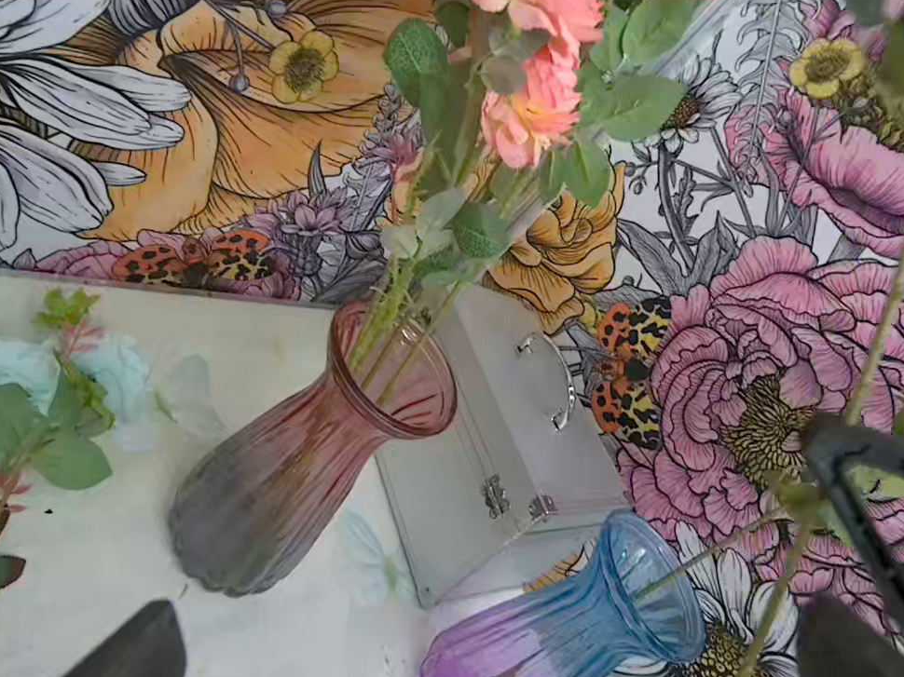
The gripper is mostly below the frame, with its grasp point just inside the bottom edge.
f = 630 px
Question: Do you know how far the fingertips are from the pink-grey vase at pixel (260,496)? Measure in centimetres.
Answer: 37cm

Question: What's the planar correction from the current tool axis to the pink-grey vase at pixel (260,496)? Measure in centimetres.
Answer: 16cm left, then 22cm down

